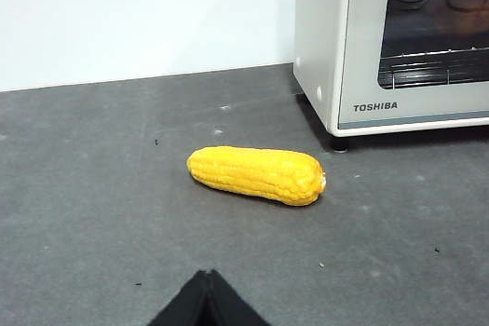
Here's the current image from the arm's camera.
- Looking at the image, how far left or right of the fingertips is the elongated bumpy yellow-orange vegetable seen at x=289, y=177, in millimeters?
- 67 mm right
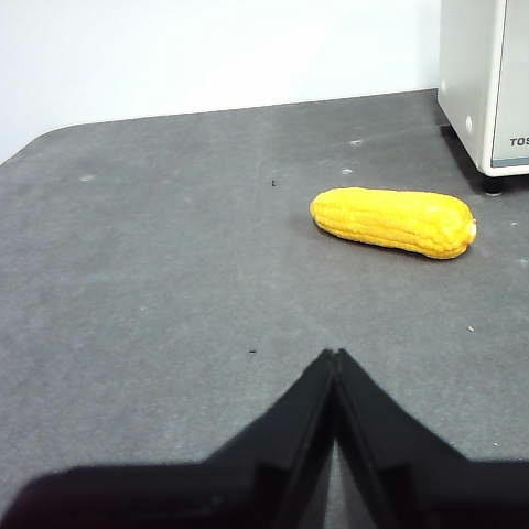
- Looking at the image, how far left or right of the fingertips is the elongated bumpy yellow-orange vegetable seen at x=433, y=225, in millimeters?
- 68 mm right
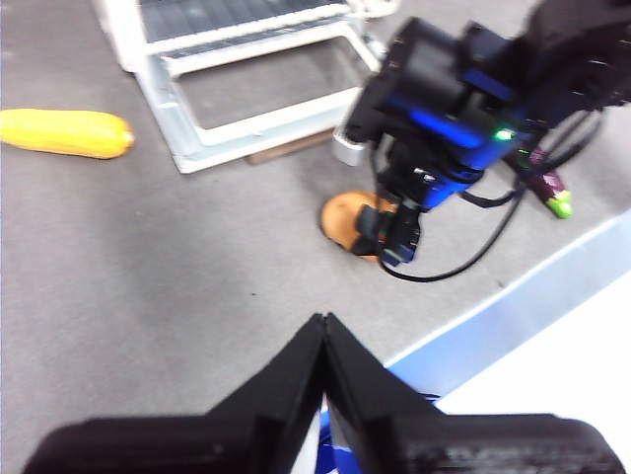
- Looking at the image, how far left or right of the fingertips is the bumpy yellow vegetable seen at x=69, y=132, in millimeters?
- 247 mm left
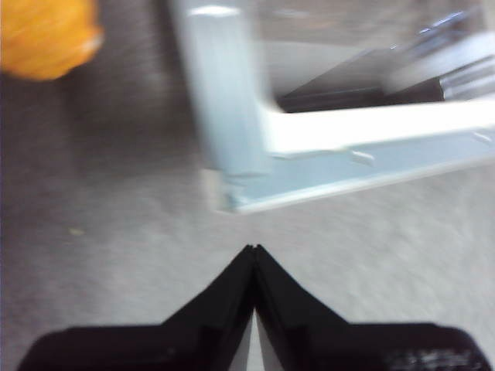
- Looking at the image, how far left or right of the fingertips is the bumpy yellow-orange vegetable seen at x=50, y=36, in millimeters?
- 75 mm left
